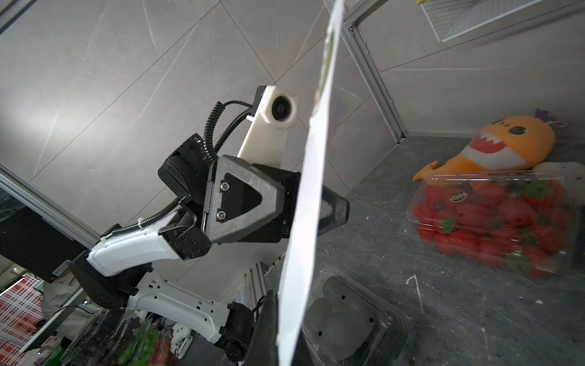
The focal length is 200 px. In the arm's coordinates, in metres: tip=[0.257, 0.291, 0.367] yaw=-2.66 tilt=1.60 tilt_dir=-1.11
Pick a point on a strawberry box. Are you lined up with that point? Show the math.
Strawberry box: pixel (502, 219)
Going straight down, the gripper lands: below the image
Error right in the image ~ 0.223 m
Error up in the image ~ 0.212 m
Image right, in the arm's axes = (cos(yaw), sin(yaw)) = (cos(-2.66), sin(-2.66)) = (-0.886, -0.463)
Image up, in the arm's axes = (-sin(yaw), cos(yaw)) = (0.463, -0.886)
Move = error right * image right + error up * image up = 0.223 * (-0.886, -0.463) + 0.212 * (0.463, -0.886) = (-0.099, -0.291) m
Goal = tip + move = (0.257, 0.291) + (-0.099, -0.291) = (0.158, 0.000) m
Length of the move = sqrt((-0.099)**2 + (-0.291)**2) = 0.307 m
Lined up (within 0.02 m)? 0.307 >= 0.02, so no
